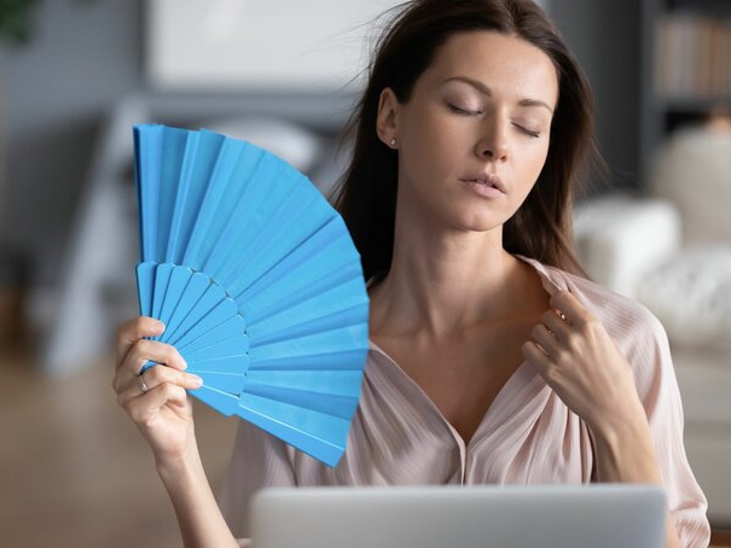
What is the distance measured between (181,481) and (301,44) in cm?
487

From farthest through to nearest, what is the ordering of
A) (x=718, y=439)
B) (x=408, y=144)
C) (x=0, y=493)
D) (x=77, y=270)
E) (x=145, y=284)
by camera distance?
(x=77, y=270)
(x=0, y=493)
(x=718, y=439)
(x=408, y=144)
(x=145, y=284)

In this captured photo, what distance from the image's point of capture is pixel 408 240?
137cm

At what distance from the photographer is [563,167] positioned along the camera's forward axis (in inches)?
55.4

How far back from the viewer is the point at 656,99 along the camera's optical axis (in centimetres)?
527

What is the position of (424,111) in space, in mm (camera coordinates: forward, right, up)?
(1277, 60, 164)

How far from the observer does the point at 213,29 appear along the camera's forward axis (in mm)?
5859

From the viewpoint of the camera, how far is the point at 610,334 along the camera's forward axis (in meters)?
1.25

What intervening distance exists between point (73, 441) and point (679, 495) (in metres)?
3.09

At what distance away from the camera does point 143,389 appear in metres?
1.08

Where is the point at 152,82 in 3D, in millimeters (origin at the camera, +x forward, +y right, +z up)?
(5962, -997, 898)

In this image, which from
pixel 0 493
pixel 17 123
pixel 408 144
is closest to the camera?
pixel 408 144

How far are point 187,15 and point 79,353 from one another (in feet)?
5.53

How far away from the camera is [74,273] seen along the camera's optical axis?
515 cm

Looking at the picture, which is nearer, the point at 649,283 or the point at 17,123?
the point at 649,283

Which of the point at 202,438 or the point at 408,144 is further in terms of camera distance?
the point at 202,438

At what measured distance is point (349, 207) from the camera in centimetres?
148

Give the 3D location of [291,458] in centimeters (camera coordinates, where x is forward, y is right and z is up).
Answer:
(132, -8, -19)

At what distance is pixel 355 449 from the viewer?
4.30 ft

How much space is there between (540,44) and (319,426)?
0.45 m

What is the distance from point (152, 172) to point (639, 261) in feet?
7.71

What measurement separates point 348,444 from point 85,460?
269 cm

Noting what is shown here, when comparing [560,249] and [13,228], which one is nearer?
[560,249]
